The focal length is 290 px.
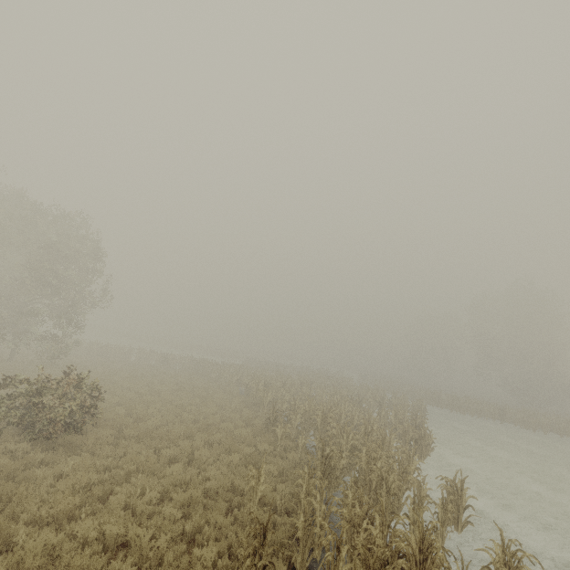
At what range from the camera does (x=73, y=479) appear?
7552mm

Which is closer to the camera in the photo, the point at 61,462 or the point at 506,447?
the point at 61,462

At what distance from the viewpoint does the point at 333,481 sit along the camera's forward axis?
30.3 feet

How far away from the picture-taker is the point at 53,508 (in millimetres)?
6658

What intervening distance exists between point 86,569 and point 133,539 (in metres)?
1.08

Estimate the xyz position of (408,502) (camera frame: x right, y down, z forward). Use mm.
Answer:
(4459, 7871, 10540)

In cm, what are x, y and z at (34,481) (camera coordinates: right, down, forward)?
(-644, 507, 751)

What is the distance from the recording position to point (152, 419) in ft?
43.1

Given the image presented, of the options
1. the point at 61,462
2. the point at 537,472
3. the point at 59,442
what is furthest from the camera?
the point at 537,472

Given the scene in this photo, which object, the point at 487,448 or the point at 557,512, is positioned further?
the point at 487,448

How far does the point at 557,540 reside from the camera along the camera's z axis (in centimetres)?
981

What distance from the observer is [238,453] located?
1149 centimetres

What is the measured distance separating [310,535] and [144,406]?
12.4 m

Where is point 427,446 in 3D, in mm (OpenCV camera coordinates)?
(7243, 8252, 14915)

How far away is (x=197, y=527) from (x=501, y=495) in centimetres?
1327

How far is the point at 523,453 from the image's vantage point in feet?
66.0

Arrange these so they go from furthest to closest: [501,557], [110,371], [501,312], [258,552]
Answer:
[501,312] → [110,371] → [501,557] → [258,552]

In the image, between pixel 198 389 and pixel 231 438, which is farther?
pixel 198 389

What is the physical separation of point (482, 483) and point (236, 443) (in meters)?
11.7
